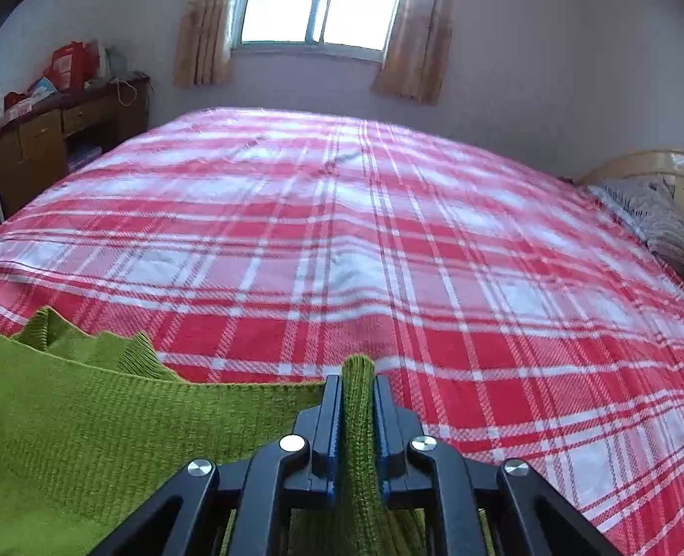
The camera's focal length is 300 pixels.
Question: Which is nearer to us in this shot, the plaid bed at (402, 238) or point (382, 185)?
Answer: The plaid bed at (402, 238) is closer to the camera.

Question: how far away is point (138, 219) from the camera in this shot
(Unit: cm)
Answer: Its depth is about 26.4 centimetres.

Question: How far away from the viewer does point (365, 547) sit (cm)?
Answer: 7.3 centimetres, roughly.

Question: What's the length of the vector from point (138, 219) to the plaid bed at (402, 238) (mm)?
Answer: Around 278 millimetres.

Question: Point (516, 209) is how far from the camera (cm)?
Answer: Depth: 46.3 centimetres.

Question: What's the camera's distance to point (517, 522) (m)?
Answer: The camera is 0.037 metres from point (517, 522).

